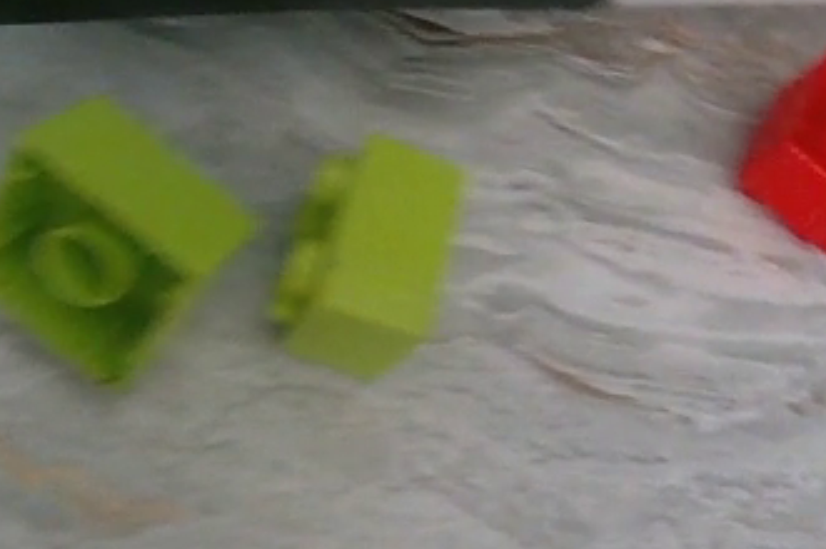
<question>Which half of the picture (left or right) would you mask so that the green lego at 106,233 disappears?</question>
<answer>Left</answer>
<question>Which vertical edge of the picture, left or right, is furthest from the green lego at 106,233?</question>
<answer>Right</answer>
